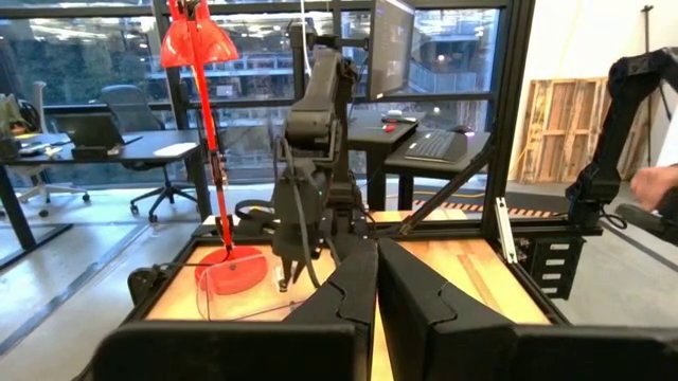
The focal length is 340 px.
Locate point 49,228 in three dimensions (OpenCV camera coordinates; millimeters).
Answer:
(-2328, 272, 2695)

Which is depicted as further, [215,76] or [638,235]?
[215,76]

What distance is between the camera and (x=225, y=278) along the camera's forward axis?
68.2cm

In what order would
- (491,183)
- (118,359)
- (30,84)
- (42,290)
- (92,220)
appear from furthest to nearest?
(30,84), (92,220), (42,290), (491,183), (118,359)

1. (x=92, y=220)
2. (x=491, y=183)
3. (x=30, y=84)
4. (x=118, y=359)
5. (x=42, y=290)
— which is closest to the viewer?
(x=118, y=359)

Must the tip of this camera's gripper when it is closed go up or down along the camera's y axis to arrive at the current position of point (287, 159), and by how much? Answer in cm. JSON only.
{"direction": "up", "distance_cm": 6.3}

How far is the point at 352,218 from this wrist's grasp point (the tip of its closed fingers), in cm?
72.3

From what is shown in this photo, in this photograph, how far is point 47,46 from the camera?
314.6cm

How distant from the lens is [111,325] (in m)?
1.710

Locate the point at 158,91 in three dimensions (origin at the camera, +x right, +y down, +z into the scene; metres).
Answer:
(-1.783, -0.995, 3.303)

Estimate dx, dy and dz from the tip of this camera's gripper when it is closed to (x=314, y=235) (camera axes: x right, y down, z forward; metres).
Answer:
(-0.048, 0.037, 0.355)

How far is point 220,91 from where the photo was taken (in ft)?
11.161

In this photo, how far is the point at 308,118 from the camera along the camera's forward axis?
1.554ft

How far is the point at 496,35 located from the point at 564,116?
3.367 feet

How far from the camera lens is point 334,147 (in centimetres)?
47.4

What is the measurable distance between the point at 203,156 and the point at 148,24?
1794 millimetres

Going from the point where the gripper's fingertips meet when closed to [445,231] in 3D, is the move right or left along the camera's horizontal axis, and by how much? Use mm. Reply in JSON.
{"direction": "right", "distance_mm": 250}

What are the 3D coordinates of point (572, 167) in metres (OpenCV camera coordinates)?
(2.332, -0.266, 3.438)

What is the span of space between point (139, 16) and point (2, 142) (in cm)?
171.4

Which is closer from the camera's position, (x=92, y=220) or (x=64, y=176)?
(x=92, y=220)

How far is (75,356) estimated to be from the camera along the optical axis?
154.1 cm

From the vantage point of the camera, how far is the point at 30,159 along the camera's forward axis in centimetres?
185.9

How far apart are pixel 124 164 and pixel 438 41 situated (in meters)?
2.894

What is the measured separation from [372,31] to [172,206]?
256.2 centimetres

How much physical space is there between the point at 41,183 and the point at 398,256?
412.2 centimetres

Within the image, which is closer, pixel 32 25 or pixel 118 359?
pixel 118 359

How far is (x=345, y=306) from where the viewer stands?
6.3 centimetres
